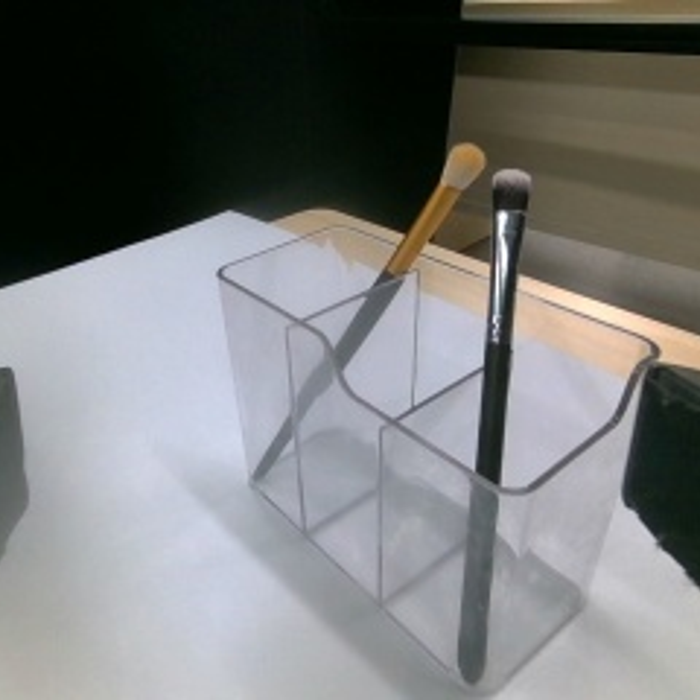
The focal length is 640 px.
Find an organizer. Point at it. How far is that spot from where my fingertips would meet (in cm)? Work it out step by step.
Where the fingertips would meet: at (317, 385), depth ≈ 11.2 cm
Organizer: at (468, 549), depth ≈ 16.2 cm
Ahead = object depth − fingertip depth = 16.2 − 11.2 = 5.0 cm
Right of the fingertips ≈ 4.3 cm
Down from the fingertips ≈ 4.5 cm
Total distance = √(ahead² + right² + down²) = √(5.0² + 4.3² + 4.5²) = 8.0 cm
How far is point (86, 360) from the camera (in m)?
0.373
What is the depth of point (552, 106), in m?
1.353
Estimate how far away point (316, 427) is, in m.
0.203
